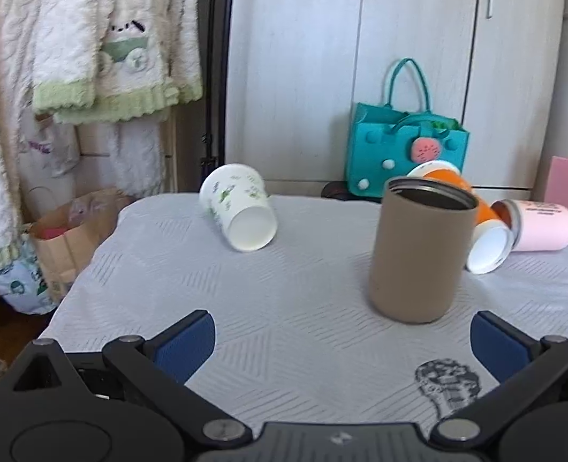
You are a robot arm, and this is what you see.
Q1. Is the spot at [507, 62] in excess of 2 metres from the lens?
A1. No.

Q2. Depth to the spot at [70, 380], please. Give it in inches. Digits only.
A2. 2.9

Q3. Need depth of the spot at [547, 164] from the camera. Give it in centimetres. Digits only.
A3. 112.9

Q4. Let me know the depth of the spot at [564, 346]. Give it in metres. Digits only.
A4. 0.076

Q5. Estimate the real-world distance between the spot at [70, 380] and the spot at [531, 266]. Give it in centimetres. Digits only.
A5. 46.0

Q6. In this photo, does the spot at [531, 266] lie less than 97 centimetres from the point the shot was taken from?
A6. Yes.

